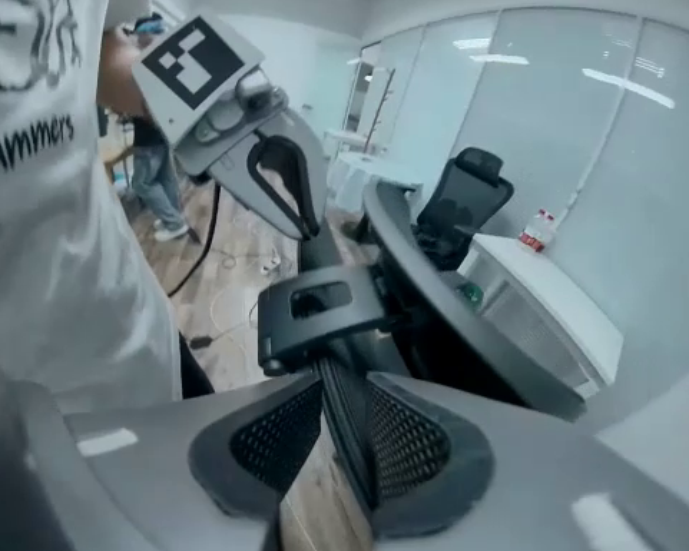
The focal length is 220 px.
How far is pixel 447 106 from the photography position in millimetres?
1529

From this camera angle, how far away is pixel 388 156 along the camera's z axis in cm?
249.8

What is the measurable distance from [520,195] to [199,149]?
161.5 centimetres

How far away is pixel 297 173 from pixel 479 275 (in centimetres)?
136.8

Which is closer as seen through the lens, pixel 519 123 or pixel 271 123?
pixel 271 123

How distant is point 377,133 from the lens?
2679 mm

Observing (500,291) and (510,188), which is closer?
(510,188)

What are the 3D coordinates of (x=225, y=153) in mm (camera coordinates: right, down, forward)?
(-105, -106, 162)

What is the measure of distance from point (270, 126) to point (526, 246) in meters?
1.209

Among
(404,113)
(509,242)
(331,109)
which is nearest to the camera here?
(509,242)

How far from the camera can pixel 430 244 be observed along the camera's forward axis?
123.5cm

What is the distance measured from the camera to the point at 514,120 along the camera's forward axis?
1021mm

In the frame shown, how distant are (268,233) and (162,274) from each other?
3.041ft

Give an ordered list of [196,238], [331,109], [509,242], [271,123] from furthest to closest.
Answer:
[331,109], [196,238], [509,242], [271,123]

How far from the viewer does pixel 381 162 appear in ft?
6.129

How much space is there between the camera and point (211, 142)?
152 millimetres

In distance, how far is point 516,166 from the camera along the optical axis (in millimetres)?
1093

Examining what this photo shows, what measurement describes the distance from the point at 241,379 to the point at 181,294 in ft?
2.383

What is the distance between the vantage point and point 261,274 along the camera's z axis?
151.3 centimetres

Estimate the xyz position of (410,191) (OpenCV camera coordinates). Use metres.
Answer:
(0.439, -0.566, 1.357)

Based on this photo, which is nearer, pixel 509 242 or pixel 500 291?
pixel 509 242

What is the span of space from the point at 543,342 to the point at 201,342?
6.189ft

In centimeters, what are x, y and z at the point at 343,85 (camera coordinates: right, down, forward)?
(-4.7, -353.7, 325.0)
